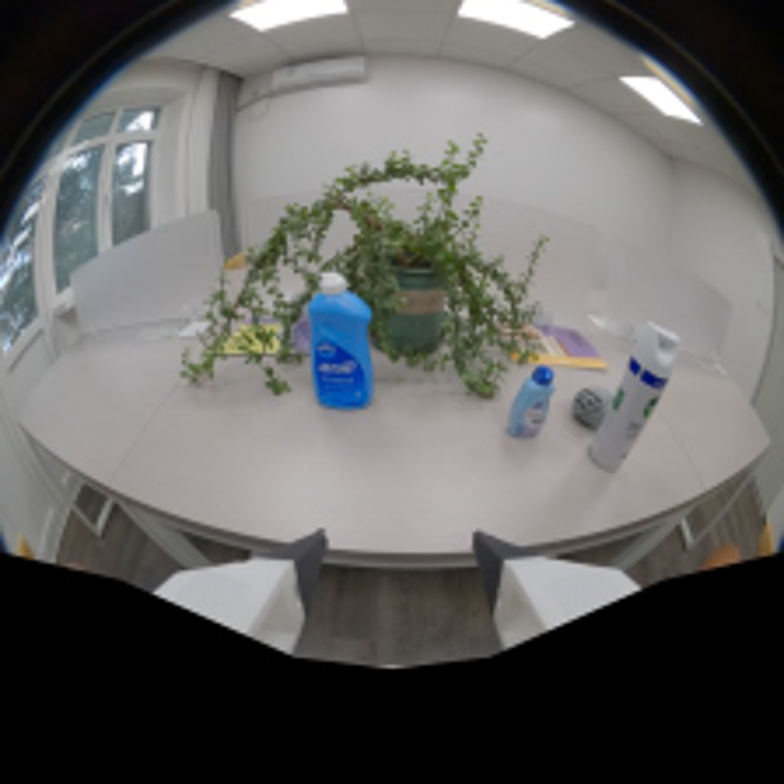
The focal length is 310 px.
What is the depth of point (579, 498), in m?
0.32
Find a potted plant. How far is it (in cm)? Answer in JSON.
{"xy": [435, 299], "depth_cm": 51.1}
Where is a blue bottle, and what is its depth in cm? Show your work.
Position in the image: (341, 362)
Endpoints: (314, 342), (366, 339)
Size in pixels = √((366 − 314)² + (342 − 339)²) = 52 px
Actual size ≈ 6.8 cm
Distance = focal length × actual size ÷ size in pixels = 310 × 6.8 ÷ 52 = 40.5 cm
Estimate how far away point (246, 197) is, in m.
1.65
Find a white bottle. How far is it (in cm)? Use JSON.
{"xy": [645, 376], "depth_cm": 26.4}
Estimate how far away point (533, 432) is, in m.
0.40
